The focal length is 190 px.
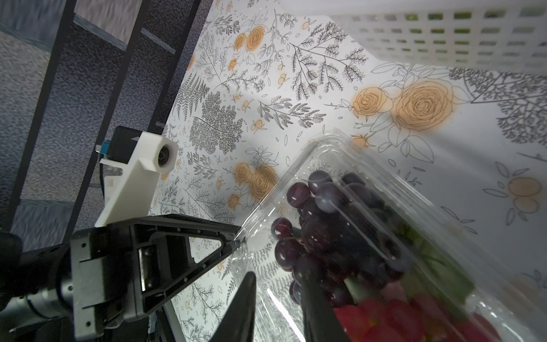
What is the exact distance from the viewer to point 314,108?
0.215 metres

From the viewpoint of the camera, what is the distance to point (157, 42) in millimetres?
438

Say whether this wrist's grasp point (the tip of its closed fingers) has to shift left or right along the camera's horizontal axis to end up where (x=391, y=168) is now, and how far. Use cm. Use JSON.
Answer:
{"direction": "right", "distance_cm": 9.6}

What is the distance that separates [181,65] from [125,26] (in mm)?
118

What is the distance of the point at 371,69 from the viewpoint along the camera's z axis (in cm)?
18.5

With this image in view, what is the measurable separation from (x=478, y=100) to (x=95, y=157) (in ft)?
2.105

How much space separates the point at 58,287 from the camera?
0.137 metres

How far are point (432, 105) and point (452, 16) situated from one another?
2.87 inches

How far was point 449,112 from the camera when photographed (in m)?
0.143

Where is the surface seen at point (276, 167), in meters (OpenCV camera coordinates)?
(0.002, -0.006, 0.232)

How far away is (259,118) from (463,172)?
214 mm

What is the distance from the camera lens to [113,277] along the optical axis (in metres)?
0.123

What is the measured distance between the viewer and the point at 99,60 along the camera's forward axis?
0.388 m

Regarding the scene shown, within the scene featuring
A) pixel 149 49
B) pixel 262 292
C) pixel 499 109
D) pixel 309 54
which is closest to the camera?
pixel 499 109

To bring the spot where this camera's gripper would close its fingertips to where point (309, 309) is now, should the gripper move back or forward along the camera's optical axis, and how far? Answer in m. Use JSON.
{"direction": "back", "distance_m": 0.026}

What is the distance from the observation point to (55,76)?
0.357 m

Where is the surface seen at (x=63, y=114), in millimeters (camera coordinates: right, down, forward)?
(-425, -108, 383)

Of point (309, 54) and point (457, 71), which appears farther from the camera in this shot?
point (309, 54)

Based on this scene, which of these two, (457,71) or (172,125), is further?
(172,125)

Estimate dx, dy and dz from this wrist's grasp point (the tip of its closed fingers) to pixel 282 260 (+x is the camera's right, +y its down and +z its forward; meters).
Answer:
(0.004, 0.010, 0.047)

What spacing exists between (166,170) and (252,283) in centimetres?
14.4

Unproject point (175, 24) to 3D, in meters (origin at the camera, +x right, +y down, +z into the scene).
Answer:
(-0.236, -0.323, 0.447)

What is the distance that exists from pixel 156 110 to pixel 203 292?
0.428 meters

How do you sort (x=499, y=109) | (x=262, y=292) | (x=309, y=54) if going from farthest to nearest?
(x=309, y=54) → (x=262, y=292) → (x=499, y=109)

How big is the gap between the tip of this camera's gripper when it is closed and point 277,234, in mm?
62

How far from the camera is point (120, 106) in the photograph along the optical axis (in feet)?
1.437

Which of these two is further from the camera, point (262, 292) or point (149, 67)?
point (149, 67)
